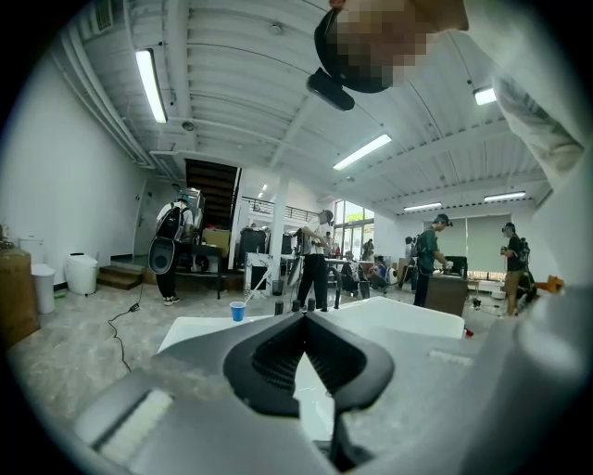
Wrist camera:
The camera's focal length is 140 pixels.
### Any idea how far pixel (195, 211) is from pixel (239, 195)?
1. 0.70 m 2. 1.05 m
2

### Compute the depth of pixel (377, 300) in camera coordinates.
1. 0.63 m 2. 2.88 m 3. 1.04 m 4. 1.73 m
3

### Report the depth value at pixel (239, 195).
1. 1.41 m 2. 3.00 m
2

### More than 5 m between the camera and pixel (375, 172)?
1. No 2. Yes
1

### If you stretched a string from pixel (377, 300) straight to pixel (375, 172), how long would it be?
1. 2.60 m 2. 1.27 m
1

### Depth estimate for pixel (195, 211), please.
1. 2.37 m 2. 1.33 m 3. 7.55 m 4. 4.23 m
1

### the depth at pixel (236, 120)?
1. 0.60 m 2. 1.67 m 3. 2.80 m 4. 1.00 m
2

### depth of pixel (426, 205)
1. 1.48 m 2. 3.08 m
2

